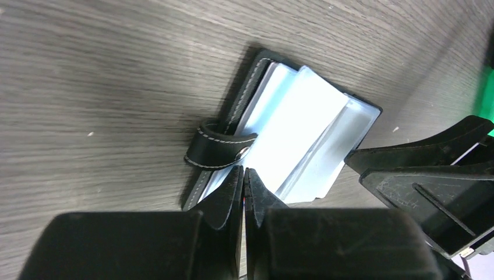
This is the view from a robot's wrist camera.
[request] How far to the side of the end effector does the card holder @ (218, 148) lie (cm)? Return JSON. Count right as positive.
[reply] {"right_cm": -1.1}
